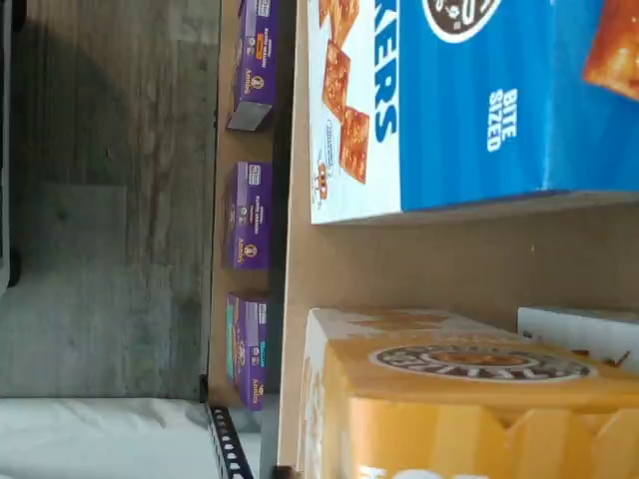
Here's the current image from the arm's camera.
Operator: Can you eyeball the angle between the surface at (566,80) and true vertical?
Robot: 70°
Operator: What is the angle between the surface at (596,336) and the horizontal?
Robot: 87°
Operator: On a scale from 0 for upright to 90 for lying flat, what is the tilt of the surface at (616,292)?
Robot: 90°
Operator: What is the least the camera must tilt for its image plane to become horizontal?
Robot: 14°
